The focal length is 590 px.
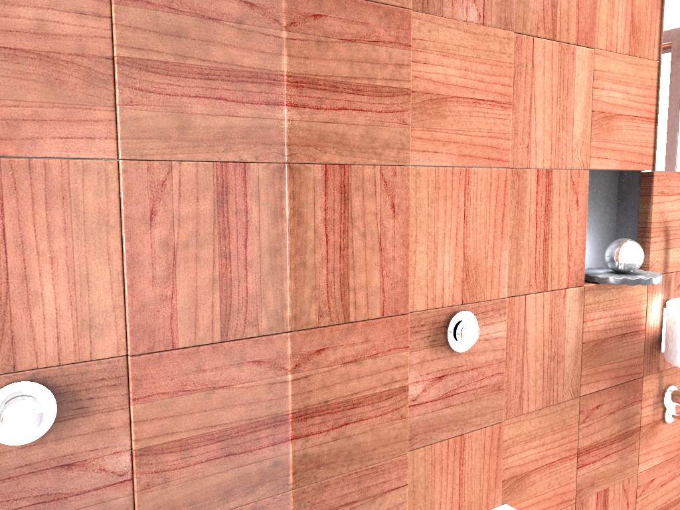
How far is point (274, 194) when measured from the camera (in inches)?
42.4

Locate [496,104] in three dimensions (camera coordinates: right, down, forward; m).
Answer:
(0.18, -0.17, 0.66)

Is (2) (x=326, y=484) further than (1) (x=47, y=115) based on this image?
Yes

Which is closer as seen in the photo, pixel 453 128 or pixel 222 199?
pixel 453 128

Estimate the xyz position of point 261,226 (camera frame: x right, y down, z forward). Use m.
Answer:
(-0.14, -0.05, 1.07)

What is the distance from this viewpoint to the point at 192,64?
0.97 metres

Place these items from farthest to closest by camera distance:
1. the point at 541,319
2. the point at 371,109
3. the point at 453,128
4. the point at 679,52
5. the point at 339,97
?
1. the point at 339,97
2. the point at 371,109
3. the point at 453,128
4. the point at 541,319
5. the point at 679,52

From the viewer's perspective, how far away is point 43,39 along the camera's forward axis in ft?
2.82

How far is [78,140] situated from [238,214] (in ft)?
0.92

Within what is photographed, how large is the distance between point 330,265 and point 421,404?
29 cm

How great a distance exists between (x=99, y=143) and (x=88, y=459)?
0.51 metres

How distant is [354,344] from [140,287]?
0.36 m

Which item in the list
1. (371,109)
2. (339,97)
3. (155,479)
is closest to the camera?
(371,109)

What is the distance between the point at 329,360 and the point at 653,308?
58 centimetres

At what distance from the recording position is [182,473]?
103cm

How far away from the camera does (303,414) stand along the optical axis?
3.59 ft

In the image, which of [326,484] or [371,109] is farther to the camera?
[326,484]

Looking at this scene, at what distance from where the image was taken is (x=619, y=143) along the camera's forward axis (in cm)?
54

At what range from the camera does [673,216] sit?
50cm

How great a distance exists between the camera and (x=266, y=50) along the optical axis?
104 cm

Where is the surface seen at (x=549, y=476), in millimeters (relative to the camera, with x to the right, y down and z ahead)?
(224, 237, 631)

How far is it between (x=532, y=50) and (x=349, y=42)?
351 mm

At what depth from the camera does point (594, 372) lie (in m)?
0.58
